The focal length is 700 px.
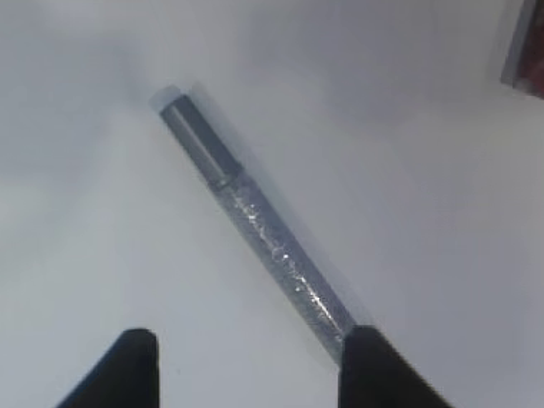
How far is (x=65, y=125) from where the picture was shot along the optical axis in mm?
232

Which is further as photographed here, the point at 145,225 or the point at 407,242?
the point at 407,242

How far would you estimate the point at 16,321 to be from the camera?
0.782 ft

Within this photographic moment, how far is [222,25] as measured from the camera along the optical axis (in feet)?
0.78

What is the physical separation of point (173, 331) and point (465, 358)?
0.373 ft

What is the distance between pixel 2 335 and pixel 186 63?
0.11 metres

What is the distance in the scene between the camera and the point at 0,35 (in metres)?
0.22

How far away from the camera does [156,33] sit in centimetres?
23.4

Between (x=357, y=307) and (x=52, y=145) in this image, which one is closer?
(x=52, y=145)

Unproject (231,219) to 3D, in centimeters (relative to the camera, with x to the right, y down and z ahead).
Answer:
(-1.4, 0.6, 24.7)

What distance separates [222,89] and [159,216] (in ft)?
0.16

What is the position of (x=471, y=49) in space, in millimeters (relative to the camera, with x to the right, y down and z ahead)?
(72, -56, 260)

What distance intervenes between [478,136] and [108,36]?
139mm

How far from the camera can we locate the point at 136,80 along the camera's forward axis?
0.770ft

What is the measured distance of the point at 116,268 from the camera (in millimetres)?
243

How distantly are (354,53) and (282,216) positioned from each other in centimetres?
6.3

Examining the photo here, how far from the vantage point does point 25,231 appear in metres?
0.23

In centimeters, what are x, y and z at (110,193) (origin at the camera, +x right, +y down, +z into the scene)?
(-5.5, -0.3, 23.9)

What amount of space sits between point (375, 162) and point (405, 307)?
0.185 ft

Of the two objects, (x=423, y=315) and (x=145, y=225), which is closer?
(x=145, y=225)

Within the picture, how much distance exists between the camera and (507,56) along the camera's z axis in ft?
0.86
